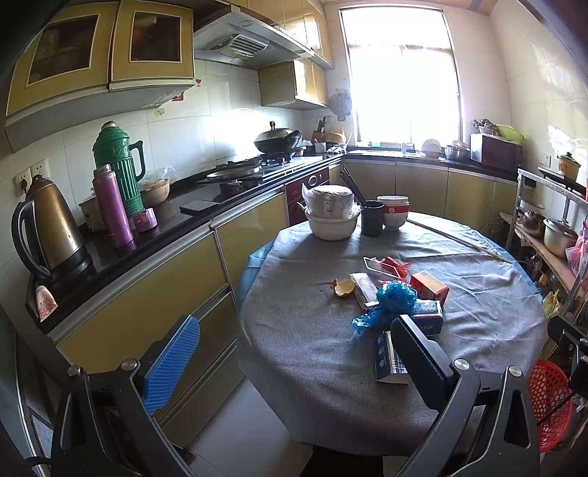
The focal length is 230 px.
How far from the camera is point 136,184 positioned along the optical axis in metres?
0.530

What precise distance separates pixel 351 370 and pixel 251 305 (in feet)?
0.827

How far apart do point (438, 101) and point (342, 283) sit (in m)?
2.238

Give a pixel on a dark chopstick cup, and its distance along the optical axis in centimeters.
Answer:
(372, 218), 69.2 centimeters

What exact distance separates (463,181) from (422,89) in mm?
1075

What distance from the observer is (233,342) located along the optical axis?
0.767 m

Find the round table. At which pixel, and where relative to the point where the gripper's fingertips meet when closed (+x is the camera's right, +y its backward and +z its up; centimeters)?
(323, 352), offset (5.2, -22.2, -13.6)

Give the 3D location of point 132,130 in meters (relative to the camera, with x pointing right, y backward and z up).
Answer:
(-0.739, -0.727, 0.557)

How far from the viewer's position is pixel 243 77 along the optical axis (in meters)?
1.258

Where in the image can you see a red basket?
(549,407)

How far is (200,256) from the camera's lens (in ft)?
1.949

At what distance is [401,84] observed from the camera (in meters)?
1.562

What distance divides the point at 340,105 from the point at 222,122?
130.0cm

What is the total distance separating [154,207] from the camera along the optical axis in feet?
2.368

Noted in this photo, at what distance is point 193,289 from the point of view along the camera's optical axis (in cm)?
58.4

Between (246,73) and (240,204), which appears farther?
(246,73)

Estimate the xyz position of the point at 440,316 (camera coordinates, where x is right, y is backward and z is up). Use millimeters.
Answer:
(258, -322, -114)

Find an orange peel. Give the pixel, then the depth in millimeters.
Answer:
[344, 287], 481 millimeters

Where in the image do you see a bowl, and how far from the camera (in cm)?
(333, 217), 66.4 cm

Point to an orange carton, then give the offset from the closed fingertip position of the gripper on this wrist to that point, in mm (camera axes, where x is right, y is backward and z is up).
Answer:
(428,287), offset (271, -261, -37)

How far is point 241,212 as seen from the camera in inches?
28.83

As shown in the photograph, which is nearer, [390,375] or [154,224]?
[390,375]

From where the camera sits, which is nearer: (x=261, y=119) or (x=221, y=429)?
(x=221, y=429)
